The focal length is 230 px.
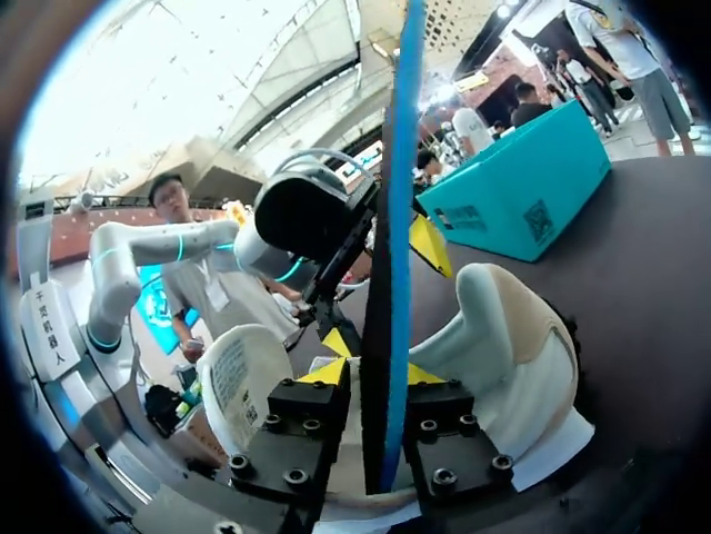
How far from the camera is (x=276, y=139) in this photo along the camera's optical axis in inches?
202.44

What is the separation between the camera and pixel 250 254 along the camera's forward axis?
1.130 ft

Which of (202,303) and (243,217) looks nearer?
(202,303)

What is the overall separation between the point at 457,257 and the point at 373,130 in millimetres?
7280

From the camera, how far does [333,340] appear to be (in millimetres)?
180

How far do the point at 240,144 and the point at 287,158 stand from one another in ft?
20.085

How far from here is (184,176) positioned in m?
3.741

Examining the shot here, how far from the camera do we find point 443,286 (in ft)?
1.279

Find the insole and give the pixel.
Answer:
(389,313)

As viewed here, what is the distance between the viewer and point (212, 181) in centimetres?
454.7

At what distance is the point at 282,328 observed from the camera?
934mm

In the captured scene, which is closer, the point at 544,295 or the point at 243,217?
the point at 544,295

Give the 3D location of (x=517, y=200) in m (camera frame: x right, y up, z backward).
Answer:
(0.173, 0.086, -0.230)

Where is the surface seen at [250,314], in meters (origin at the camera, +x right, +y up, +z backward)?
(-0.497, -0.166, -0.859)

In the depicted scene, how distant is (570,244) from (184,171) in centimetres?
609.4

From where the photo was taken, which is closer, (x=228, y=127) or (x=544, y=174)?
(x=544, y=174)

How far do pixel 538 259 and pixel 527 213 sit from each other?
63 mm

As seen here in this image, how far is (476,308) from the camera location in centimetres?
9.8
